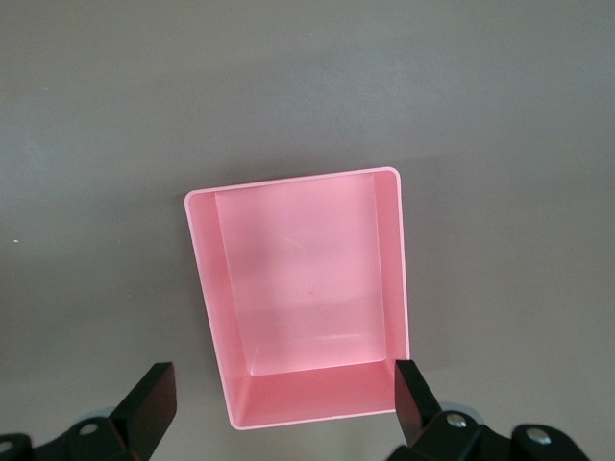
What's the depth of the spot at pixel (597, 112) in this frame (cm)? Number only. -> 49.2
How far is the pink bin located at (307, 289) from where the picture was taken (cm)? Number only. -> 54.6
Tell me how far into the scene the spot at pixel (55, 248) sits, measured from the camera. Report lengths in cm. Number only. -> 51.9
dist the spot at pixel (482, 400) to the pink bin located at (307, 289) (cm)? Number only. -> 35.0
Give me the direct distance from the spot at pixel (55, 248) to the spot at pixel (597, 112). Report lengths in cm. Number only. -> 76.5
